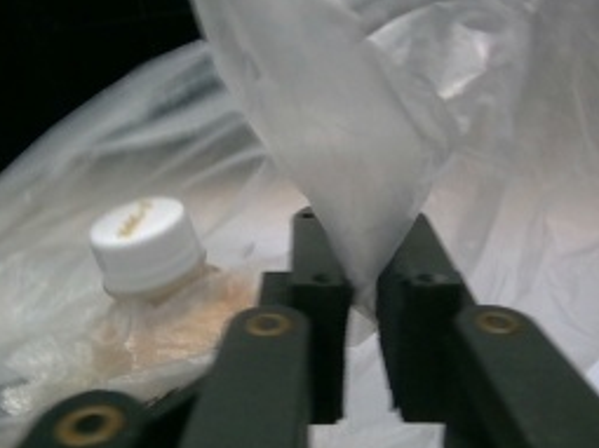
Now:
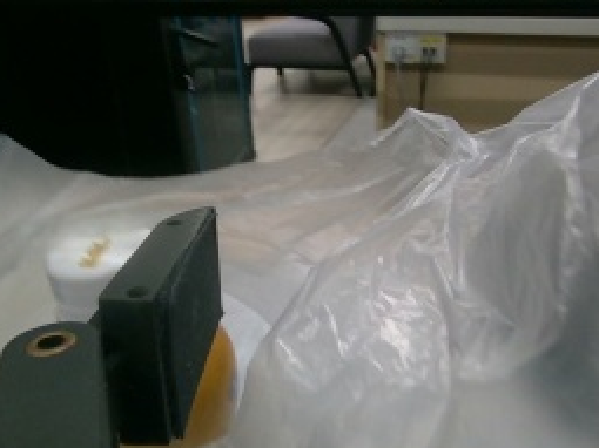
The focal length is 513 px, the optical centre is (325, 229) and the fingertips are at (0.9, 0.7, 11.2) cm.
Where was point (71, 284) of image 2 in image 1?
[114, 259]
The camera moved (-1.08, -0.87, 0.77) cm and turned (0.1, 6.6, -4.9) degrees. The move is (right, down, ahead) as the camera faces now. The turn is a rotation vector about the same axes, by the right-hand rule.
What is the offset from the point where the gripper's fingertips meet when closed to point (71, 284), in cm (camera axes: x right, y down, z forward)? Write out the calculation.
Same point in image 1: (114, 259)
Lens distortion: small
With the camera's turn undone = (114, 259) rotated by (-0.1, -6.6, 4.9) degrees = (39, 240)
Parallax in y = 240 - 284 = -44 px
Pixels from centre = 240 - 229 = 11 px
Depth = (focal length · move down - pixels from centre · move ahead) / parallax = (513 · (-0.87) - 11 · 0.77) / (-44) = (-446.31 - 8.47) / (-44) = -454.78 / (-44) = 10.3 cm
Right of the camera = (x - centre x) · depth / focal length = (71 - 325) · 10.3 / 513 = -5.1 cm
Down from the camera = (y - centre y) · depth / focal length = (284 - 229) · 10.3 / 513 = 1.1 cm
From the fingertips = (right, down, depth) - fingertips = (-5.1, 1.1, 10.3) - (0.9, 0.7, 11.2) = (-6.0, 0.4, -0.9) cm
Between the fingers? no
